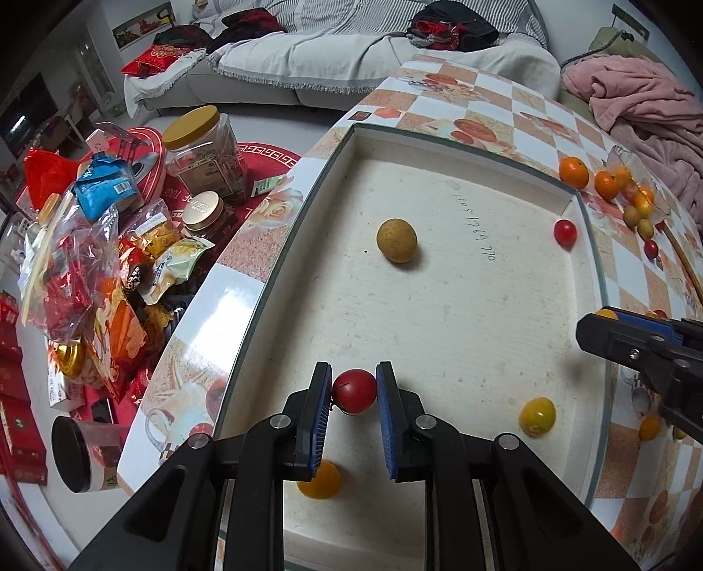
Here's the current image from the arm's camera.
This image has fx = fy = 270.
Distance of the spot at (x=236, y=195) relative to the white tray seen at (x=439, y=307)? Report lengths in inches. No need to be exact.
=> 17in
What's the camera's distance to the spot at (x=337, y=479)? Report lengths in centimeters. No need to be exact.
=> 11cm
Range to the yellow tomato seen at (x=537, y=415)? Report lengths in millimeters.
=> 113mm
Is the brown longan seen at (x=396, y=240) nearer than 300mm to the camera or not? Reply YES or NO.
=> YES
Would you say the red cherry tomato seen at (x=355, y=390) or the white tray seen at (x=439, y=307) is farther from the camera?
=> the white tray
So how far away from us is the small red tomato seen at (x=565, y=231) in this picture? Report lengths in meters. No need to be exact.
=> 0.17m
